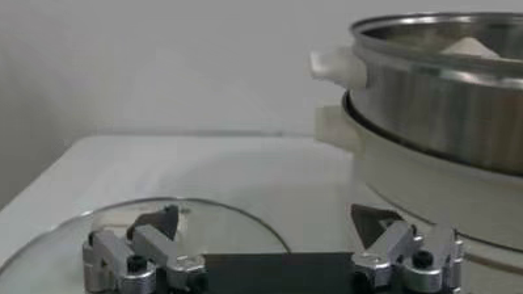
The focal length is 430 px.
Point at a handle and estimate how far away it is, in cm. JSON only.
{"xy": [337, 66], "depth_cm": 36.4}
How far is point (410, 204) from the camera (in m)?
0.328
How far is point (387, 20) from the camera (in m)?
0.468
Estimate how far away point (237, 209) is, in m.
0.498
